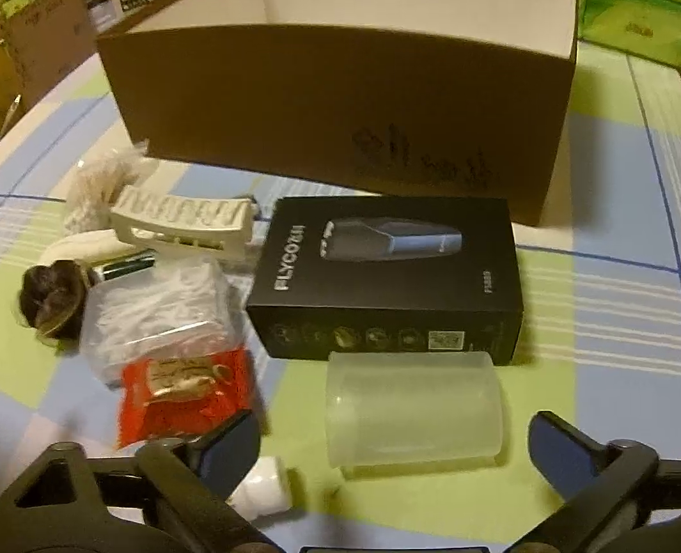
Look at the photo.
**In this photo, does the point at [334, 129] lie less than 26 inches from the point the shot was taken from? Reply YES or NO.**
YES

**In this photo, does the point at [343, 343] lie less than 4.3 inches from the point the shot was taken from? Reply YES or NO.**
NO

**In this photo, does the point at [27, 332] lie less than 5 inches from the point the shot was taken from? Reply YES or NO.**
NO

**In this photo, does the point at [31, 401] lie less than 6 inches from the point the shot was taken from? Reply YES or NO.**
NO

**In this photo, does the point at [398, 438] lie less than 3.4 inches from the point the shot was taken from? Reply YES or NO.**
NO

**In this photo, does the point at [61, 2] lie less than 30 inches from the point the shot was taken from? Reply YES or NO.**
NO

